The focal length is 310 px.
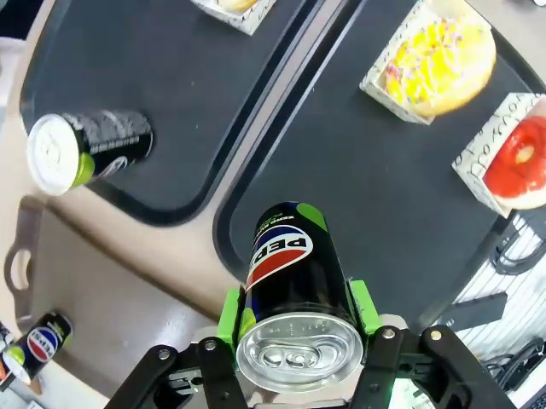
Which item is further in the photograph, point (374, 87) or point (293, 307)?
point (374, 87)

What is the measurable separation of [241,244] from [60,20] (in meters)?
0.290

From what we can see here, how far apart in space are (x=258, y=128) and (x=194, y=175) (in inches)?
2.75

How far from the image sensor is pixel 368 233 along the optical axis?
0.292 meters

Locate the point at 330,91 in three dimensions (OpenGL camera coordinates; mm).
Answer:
(54, 102, -247)

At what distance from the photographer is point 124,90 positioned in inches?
9.43

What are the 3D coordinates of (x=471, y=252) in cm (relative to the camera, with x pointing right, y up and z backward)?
(23.3, -4.7, -29.8)

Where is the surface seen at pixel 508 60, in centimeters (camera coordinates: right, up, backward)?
(25.9, 16.2, -23.0)

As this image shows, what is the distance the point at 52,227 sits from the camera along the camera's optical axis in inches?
11.02

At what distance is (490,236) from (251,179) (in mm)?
267

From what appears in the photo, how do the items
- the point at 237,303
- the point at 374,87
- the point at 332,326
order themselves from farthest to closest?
the point at 374,87 → the point at 237,303 → the point at 332,326

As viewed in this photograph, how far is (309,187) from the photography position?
27.6 centimetres

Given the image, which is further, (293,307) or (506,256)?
(506,256)

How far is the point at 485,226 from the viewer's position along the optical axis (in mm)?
289

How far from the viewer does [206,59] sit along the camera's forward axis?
0.772 feet

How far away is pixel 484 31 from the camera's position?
0.500ft

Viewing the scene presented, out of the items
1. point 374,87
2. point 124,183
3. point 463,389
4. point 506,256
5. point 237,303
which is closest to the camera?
point 463,389

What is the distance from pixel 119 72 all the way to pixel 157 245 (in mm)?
169

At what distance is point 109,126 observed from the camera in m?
0.190

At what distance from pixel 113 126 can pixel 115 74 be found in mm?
78

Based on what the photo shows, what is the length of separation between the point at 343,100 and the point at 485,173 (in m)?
0.141

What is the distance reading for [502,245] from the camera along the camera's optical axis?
40.1 centimetres

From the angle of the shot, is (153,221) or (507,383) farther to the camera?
(507,383)
